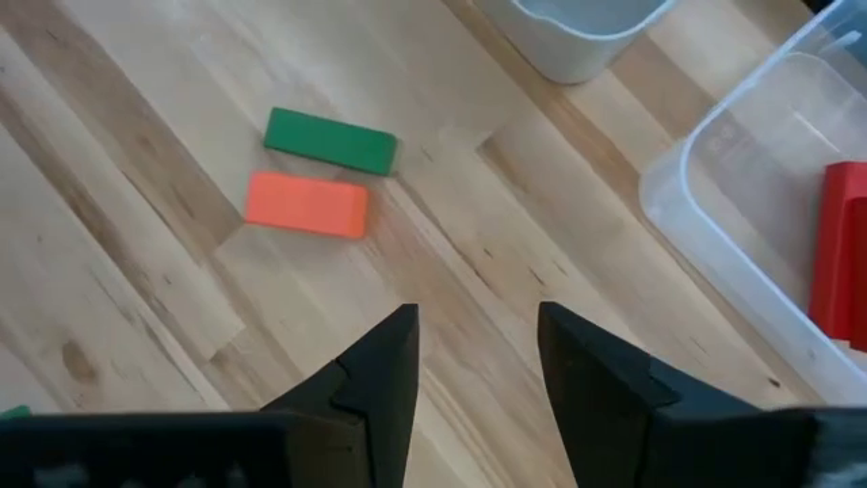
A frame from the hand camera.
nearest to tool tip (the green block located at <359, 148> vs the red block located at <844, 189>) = the green block
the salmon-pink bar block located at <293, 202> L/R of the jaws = left
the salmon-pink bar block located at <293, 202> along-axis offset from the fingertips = 13.9 cm
